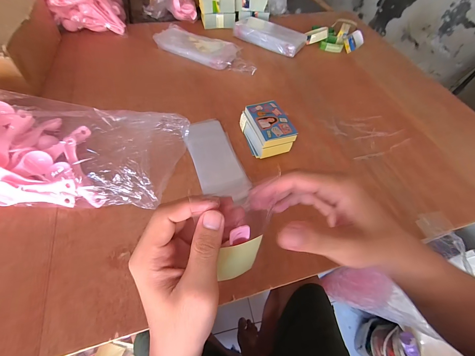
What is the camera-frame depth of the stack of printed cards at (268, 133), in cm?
43.6
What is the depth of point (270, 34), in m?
0.653
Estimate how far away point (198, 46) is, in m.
0.591
